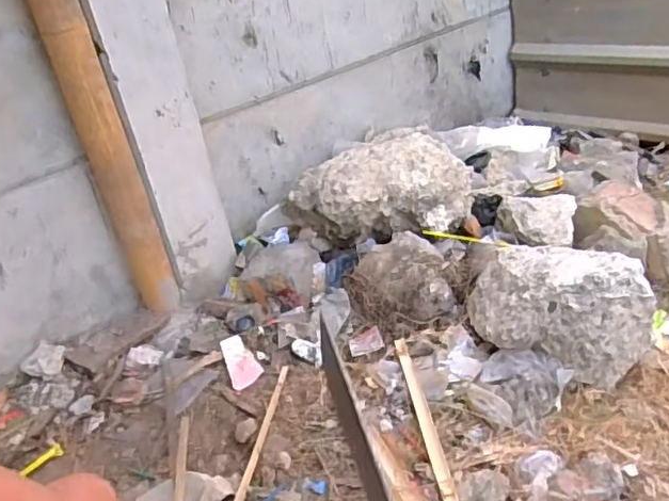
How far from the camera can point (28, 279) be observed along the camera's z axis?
1.39 metres

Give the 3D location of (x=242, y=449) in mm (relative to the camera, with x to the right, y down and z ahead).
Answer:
(-173, 377, 1171)

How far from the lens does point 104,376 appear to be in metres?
1.36

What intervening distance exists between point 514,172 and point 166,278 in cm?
100.2

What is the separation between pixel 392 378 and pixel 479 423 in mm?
199

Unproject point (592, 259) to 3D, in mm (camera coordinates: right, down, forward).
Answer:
(494, 17, 1136)

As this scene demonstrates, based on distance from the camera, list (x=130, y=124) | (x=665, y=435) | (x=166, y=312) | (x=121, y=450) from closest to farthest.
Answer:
(x=665, y=435), (x=121, y=450), (x=130, y=124), (x=166, y=312)

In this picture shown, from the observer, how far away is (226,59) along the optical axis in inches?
59.48

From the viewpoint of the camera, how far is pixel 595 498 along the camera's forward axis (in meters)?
0.95

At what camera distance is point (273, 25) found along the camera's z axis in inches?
61.27

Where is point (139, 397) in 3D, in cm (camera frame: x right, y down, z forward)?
(-40.6, 30.6, 130.2)

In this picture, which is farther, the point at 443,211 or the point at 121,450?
the point at 443,211

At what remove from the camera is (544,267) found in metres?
1.16

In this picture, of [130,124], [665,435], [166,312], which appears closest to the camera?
[665,435]

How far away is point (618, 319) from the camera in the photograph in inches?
42.47

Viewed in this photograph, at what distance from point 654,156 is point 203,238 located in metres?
1.36

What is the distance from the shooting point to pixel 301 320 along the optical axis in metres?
1.45

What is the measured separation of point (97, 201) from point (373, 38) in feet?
2.94

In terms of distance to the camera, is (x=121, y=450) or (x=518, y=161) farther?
(x=518, y=161)

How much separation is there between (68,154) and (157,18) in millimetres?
349

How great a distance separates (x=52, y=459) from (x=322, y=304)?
25.03 inches

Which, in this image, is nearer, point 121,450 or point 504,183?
point 121,450

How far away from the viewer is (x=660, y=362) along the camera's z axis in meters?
1.16
